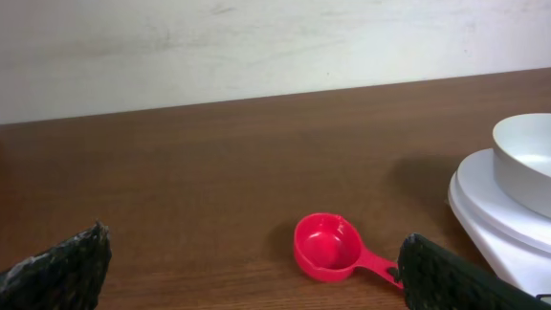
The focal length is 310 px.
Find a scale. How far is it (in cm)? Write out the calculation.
Location: (517, 237)
Endpoints: (488, 260), (535, 213)
Apparent size = √((535 − 488)² + (260 − 213)²) = 66 px
Physical size ≈ 5.7 cm
Distance from the camera = focal length × physical size / apparent size = 310 × 5.7 / 66 = 26.8 cm
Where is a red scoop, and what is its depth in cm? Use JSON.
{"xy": [330, 251], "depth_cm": 28.5}
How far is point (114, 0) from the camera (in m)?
0.538
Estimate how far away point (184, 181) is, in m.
0.415
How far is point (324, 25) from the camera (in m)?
0.566
